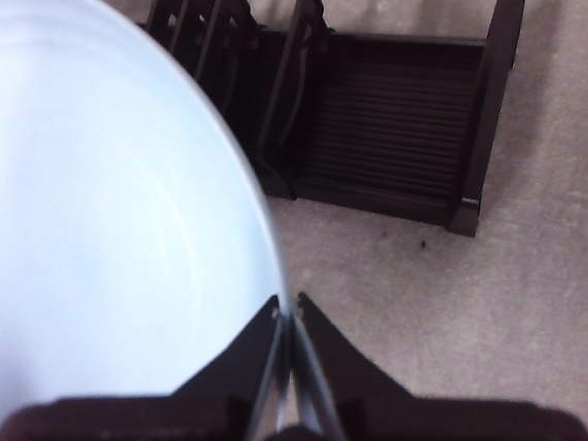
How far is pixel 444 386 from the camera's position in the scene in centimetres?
26.8

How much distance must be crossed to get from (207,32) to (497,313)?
0.768 feet

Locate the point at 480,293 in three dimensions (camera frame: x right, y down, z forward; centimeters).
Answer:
(10.8, 4.2, 27.1)

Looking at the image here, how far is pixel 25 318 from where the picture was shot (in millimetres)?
175

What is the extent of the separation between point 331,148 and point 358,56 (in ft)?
0.214

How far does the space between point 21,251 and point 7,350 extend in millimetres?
40

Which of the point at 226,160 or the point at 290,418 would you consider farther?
the point at 290,418

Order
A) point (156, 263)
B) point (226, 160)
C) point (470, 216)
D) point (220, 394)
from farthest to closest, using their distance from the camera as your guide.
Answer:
point (470, 216), point (156, 263), point (226, 160), point (220, 394)

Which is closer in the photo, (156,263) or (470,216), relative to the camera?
(156,263)

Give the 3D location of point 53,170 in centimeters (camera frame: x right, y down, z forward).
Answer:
(-8.5, -1.8, 16.3)

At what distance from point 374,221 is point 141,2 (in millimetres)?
290

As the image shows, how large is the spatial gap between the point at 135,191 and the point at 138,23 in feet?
0.989

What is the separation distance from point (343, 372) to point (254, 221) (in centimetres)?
5.9

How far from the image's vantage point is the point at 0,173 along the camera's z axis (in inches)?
6.65

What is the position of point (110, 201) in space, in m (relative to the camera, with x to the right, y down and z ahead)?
(-0.063, -0.006, 0.159)

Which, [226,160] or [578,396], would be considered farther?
[578,396]

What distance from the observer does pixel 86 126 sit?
0.156 metres

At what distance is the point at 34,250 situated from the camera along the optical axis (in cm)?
17.1

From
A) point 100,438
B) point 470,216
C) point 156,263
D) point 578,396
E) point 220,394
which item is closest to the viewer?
point 100,438

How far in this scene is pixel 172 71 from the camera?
0.129 meters

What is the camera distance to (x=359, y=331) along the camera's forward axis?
29.0 cm

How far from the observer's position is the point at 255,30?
31.5 cm

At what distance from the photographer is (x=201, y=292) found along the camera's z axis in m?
0.153
